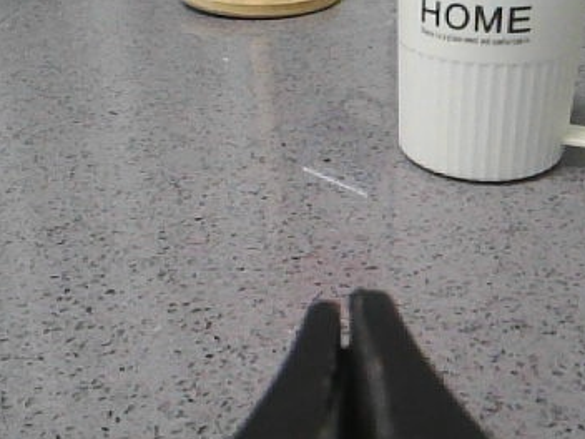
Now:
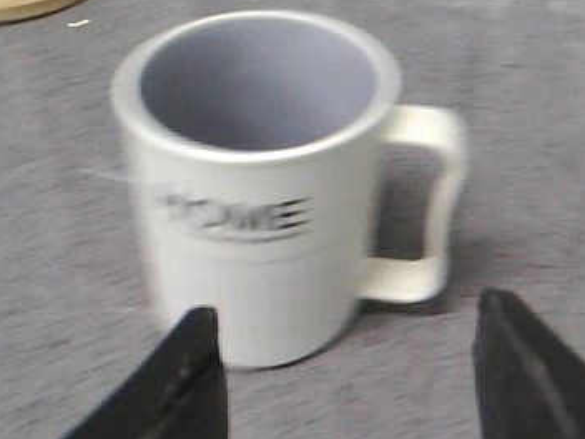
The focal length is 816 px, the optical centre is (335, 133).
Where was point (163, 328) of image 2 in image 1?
[402, 160]
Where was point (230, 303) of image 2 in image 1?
[467, 106]
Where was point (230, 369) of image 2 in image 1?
[457, 183]
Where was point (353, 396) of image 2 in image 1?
[560, 203]
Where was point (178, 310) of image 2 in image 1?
[423, 124]
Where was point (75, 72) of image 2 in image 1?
[318, 43]
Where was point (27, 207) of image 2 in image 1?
[291, 101]
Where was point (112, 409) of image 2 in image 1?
on the gripper
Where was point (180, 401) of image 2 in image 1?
on the gripper
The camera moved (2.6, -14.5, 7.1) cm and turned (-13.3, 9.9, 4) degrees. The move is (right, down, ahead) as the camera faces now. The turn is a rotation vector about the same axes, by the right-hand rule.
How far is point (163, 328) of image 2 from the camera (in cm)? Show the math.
In image 1: (402, 160)
Lens distortion: small
Without the rotation = (402, 160) rotated by (13.3, -9.9, -4) degrees = (255, -32)
Shift in y = -32 - 328 = -360 px
Pixels from centre = -32 - 133 = -165 px
Depth = (focal length * move down - pixels from centre * move ahead) / shift = (816 * (-14.5) - (-165) * 7.1) / (-360) = (-11832 - (-1171.5)) / (-360) = -10660.5 / (-360) = 29.6 cm
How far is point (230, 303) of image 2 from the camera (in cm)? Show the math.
In image 1: (467, 106)
Lens distortion: small
Without the rotation = (467, 106) rotated by (13.3, -9.9, -4) degrees = (318, -92)
Shift in y = -92 - 303 = -395 px
Pixels from centre = -92 - 133 = -225 px
Depth = (focal length * move down - pixels from centre * move ahead) / shift = (816 * (-14.5) - (-225) * 7.1) / (-395) = (-11832 - (-1597.5)) / (-395) = -10234.5 / (-395) = 25.9 cm
